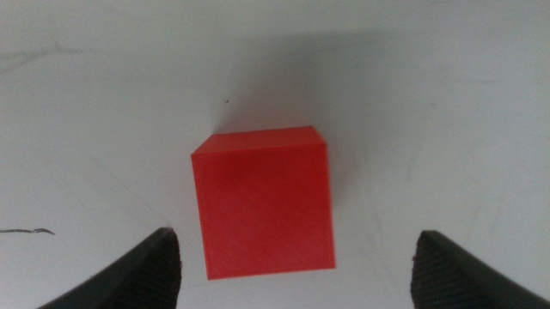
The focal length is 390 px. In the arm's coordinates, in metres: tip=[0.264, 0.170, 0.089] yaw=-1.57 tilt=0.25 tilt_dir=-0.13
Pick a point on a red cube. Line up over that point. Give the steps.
Red cube: pixel (261, 202)
Going straight down, the gripper lands at: (288, 237)
Gap right in the image ≈ -0.009 m
Gap up in the image ≈ 0.014 m
Image right, in the arm's axes = (cos(yaw), sin(yaw)) = (cos(-1.57), sin(-1.57)) = (0.001, -1.000)
Image up, in the arm's axes = (-sin(yaw), cos(yaw)) = (1.000, 0.001)
Move = gap right × image right + gap up × image up = -0.009 × (0.001, -1.000) + 0.014 × (1.000, 0.001) = (0.014, 0.009) m
New position = tip + move = (0.264, 0.170) + (0.014, 0.009) = (0.278, 0.179) m
Length of the move = √(0.014² + 0.009²) = 0.017 m
Already lined up (within 0.02 m)? 0.017 < 0.02, so yes
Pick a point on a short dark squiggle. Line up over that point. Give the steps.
Short dark squiggle: pixel (21, 231)
Going straight down, the gripper lands at: (288, 237)
Gap right in the image ≈ -0.125 m
Gap up in the image ≈ -0.010 m
Image right, in the arm's axes = (cos(yaw), sin(yaw)) = (cos(-1.57), sin(-1.57)) = (0.001, -1.000)
Image up, in the arm's axes = (-sin(yaw), cos(yaw)) = (1.000, 0.001)
Move = gap right × image right + gap up × image up = -0.125 × (0.001, -1.000) + (-0.010) × (1.000, 0.001) = (-0.010, 0.125) m
New position = tip + move = (0.264, 0.170) + (-0.010, 0.125) = (0.254, 0.295) m
Length of the move = √((-0.010)² + 0.125²) = 0.125 m
Already lined up (within 0.02 m)? 0.125 ≥ 0.02, so no
